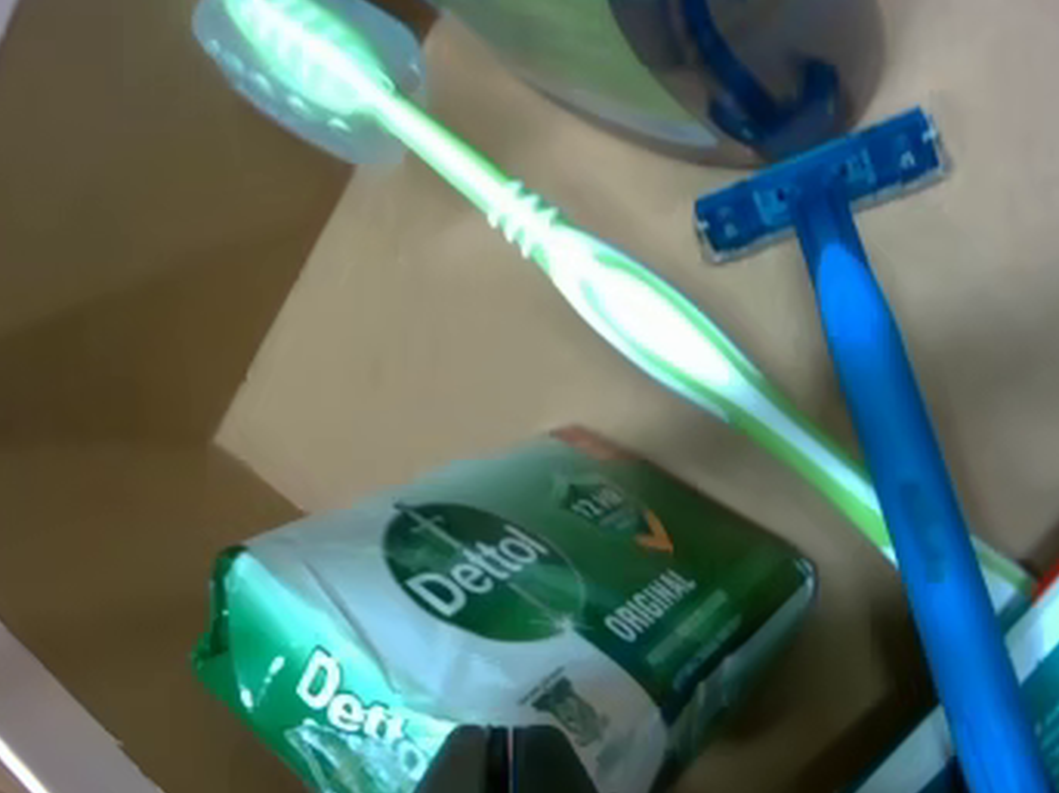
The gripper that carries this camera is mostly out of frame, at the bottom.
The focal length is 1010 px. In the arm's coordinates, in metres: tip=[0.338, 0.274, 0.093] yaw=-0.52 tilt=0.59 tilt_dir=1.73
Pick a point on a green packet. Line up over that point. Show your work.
Green packet: pixel (538, 590)
Where the gripper would land: (568, 724)
Gap right in the picture ≈ -0.007 m
Gap up in the picture ≈ 0.014 m
Picture right, in the arm's axes = (cos(yaw), sin(yaw)) = (cos(-0.52), sin(-0.52)) = (0.868, -0.497)
Picture up, in the arm's axes = (-sin(yaw), cos(yaw)) = (0.497, 0.868)
Move = gap right × picture right + gap up × picture up = -0.007 × (0.868, -0.497) + 0.014 × (0.497, 0.868) = (0.001, 0.016) m
Target = tip + move = (0.338, 0.274) + (0.001, 0.016) = (0.339, 0.290) m
Distance to move = √(0.001² + 0.016²) = 0.016 m
Lined up already (within 0.02 m)? 0.016 < 0.02, so yes
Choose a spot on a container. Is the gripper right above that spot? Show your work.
Container: pixel (134, 328)
Where the gripper would land: (568, 724)
Gap right in the picture ≈ -0.102 m
Gap up in the picture ≈ 0.054 m
Picture right, in the arm's axes = (cos(yaw), sin(yaw)) = (cos(-0.52), sin(-0.52)) = (0.868, -0.497)
Picture up, in the arm's axes = (-sin(yaw), cos(yaw)) = (0.497, 0.868)
Move = gap right × picture right + gap up × picture up = -0.102 × (0.868, -0.497) + 0.054 × (0.497, 0.868) = (-0.062, 0.098) m
Target = tip + move = (0.338, 0.274) + (-0.062, 0.098) = (0.276, 0.372) m
Distance to move = √((-0.062)² + 0.098²) = 0.116 m
Lined up (within 0.02 m)? 0.116 ≥ 0.02, so no
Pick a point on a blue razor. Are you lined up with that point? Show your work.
Blue razor: pixel (804, 195)
Where the gripper would land: (568, 724)
Gap right in the picture ≈ 0.019 m
Gap up in the picture ≈ 0.075 m
Picture right, in the arm's axes = (cos(yaw), sin(yaw)) = (cos(-0.52), sin(-0.52)) = (0.868, -0.497)
Picture up, in the arm's axes = (-sin(yaw), cos(yaw)) = (0.497, 0.868)
Move = gap right × picture right + gap up × picture up = 0.019 × (0.868, -0.497) + 0.075 × (0.497, 0.868) = (0.054, 0.056) m
Target = tip + move = (0.338, 0.274) + (0.054, 0.056) = (0.392, 0.330) m
Distance to move = √(0.054² + 0.056²) = 0.078 m
Lined up (within 0.02 m)? 0.078 ≥ 0.02, so no
